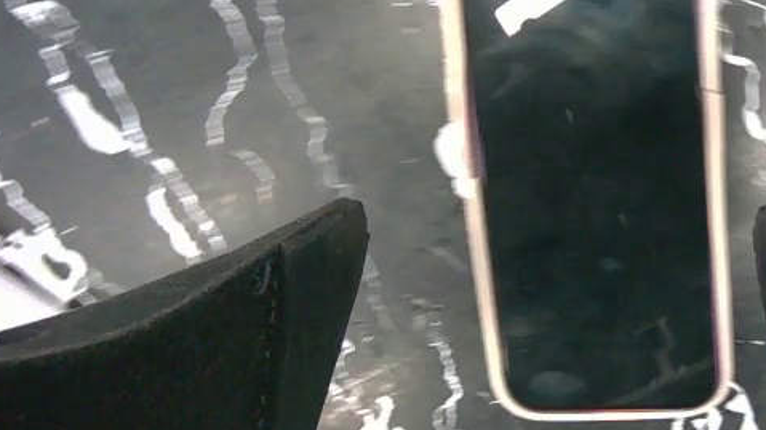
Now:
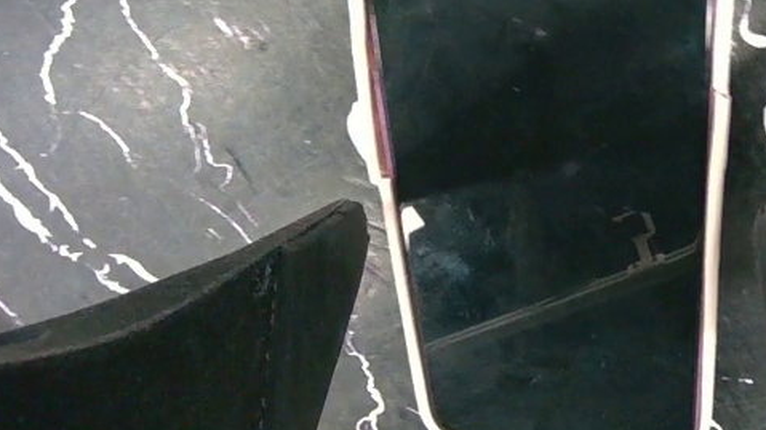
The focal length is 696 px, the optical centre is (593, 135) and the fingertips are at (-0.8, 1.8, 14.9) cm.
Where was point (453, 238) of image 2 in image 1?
[522, 224]
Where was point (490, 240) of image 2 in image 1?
[549, 223]
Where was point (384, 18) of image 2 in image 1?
[477, 56]
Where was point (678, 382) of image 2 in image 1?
[702, 339]
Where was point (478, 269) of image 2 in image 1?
[541, 248]
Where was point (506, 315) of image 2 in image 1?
[561, 287]
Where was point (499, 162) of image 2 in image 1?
[556, 159]
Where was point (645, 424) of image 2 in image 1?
[677, 379]
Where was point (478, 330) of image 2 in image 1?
[540, 301]
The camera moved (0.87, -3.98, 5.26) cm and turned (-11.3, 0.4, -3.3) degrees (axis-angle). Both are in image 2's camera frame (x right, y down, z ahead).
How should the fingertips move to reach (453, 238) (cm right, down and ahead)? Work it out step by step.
Match in image 1: (522, 224)
Lens distortion: small
Without the rotation = (522, 224) rotated by (11.3, -0.4, 3.3) degrees = (516, 82)
Disparity in y = 82 − 238 = -156 px
Pixels from centre = 82 − 135 = -53 px
Depth = (focal length × move down − pixels from centre × move ahead) ÷ disparity = (696 × (-3.98) − (-53) × 5.26) ÷ (-156) = (-2770.08 − (-278.78)) ÷ (-156) = -2491.3 ÷ (-156) = 16.0 cm
Right of the camera = (x − centre x) × depth ÷ focal length = (453 − 593) × 16.0 ÷ 696 = -3.2 cm
Down from the camera = (y − centre y) × depth ÷ focal length = (238 − 135) × 16.0 ÷ 696 = 2.4 cm
From the fingertips = (right, down, depth) − fingertips = (-3.2, 2.4, 16.0) − (-0.8, 1.8, 14.9) = (-2.4, 0.6, 1.1) cm
Between the fingers? maybe
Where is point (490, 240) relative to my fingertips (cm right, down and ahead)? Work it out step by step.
Match in image 1: (549, 223)
Lens distortion: small
Without the rotation = (549, 223) rotated by (11.3, -0.4, 3.3) degrees = (543, 82)
Disparity in y = 82 − 240 = -158 px
Pixels from centre = 82 − 135 = -53 px
Depth = (focal length × move down − pixels from centre × move ahead) ÷ disparity = (696 × (-3.98) − (-53) × 5.26) ÷ (-158) = (-2770.08 − (-278.78)) ÷ (-158) = -2491.3 ÷ (-158) = 15.8 cm
Right of the camera = (x − centre x) × depth ÷ focal length = (490 − 593) × 15.8 ÷ 696 = -2.3 cm
Down from the camera = (y − centre y) × depth ÷ focal length = (240 − 135) × 15.8 ÷ 696 = 2.4 cm
From the fingertips = (right, down, depth) − fingertips = (-2.3, 2.4, 15.8) − (-0.8, 1.8, 14.9) = (-1.5, 0.6, 0.9) cm
Between the fingers? maybe
